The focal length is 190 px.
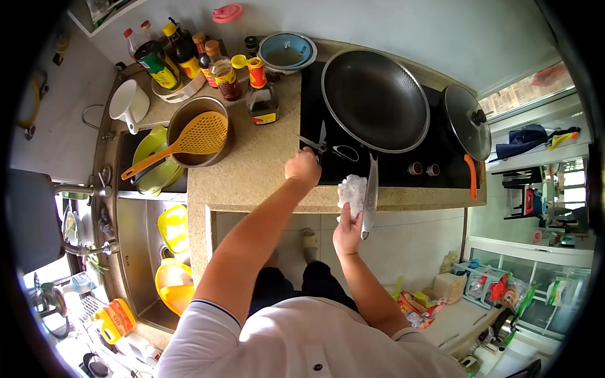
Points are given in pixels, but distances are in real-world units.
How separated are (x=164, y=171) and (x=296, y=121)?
50.0cm

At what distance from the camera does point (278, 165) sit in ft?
1.803

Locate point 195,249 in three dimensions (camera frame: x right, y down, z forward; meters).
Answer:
(-0.340, 0.194, 0.503)

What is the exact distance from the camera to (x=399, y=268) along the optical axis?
140.5 centimetres

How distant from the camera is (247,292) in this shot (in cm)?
28.2

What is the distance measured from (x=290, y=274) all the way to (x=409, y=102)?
127.4 cm

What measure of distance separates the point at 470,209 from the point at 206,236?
2.296m

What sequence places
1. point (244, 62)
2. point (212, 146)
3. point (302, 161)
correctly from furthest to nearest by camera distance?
point (212, 146) > point (302, 161) > point (244, 62)

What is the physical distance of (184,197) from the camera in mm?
530

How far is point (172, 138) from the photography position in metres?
0.411

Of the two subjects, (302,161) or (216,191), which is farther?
(216,191)

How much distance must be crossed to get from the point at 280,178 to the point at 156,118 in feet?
1.689

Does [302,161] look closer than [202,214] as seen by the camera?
Yes

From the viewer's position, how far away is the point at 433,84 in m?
0.644

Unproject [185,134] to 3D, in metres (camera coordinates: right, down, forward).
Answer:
(-0.339, -0.146, 0.453)

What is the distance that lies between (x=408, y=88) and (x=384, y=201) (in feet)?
1.241

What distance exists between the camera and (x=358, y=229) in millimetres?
426

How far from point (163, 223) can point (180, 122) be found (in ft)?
1.640

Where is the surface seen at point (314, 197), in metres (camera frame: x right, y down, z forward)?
(0.023, 0.033, 0.558)

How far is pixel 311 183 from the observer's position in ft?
1.491

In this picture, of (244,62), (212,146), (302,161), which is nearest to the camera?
(244,62)

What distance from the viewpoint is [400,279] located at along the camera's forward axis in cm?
130.3
